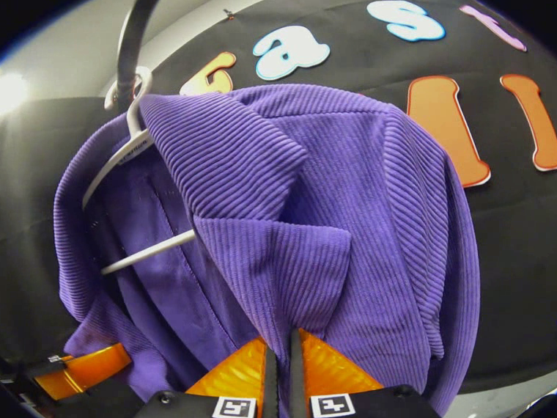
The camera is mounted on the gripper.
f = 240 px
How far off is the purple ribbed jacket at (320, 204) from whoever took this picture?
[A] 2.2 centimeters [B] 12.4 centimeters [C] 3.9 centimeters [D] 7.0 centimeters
B
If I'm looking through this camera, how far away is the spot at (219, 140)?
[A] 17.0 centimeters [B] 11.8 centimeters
B
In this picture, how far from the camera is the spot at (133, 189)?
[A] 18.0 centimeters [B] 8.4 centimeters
A
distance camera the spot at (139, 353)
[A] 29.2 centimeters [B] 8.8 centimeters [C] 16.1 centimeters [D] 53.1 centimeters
C
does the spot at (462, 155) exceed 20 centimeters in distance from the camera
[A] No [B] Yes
B
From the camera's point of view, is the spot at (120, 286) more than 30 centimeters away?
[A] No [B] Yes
A
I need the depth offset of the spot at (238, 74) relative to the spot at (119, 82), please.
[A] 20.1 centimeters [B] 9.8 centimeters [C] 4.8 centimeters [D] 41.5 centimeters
D
